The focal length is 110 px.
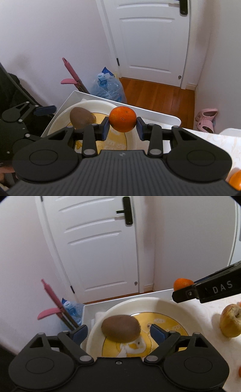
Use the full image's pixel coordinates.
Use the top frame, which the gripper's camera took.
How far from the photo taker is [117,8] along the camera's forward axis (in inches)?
32.12

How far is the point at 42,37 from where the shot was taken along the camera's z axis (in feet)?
1.658

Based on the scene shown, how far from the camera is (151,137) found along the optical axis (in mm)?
74

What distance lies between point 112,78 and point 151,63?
49.2 centimetres

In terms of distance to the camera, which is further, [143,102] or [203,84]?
[143,102]

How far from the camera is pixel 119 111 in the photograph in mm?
128

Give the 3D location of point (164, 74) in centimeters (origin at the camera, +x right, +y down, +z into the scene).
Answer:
(48.1, -20.6, 117.7)

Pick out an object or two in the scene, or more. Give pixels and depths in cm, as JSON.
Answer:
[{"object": "orange", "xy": [123, 118], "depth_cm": 12.3}, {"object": "white door", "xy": [150, 42], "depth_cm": 96.5}]

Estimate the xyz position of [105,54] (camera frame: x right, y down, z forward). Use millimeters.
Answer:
(-177, -417, 1170)

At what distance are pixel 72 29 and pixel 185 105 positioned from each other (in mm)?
1276

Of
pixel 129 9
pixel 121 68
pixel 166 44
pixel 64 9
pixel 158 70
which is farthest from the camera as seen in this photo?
pixel 121 68

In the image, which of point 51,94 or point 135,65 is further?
point 135,65

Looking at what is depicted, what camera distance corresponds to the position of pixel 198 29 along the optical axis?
2.114 ft

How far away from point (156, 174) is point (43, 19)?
0.818 m

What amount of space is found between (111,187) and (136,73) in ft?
4.482

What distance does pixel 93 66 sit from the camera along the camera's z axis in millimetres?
1033

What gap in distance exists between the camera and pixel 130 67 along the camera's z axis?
4.322 ft

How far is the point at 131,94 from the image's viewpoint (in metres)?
1.293
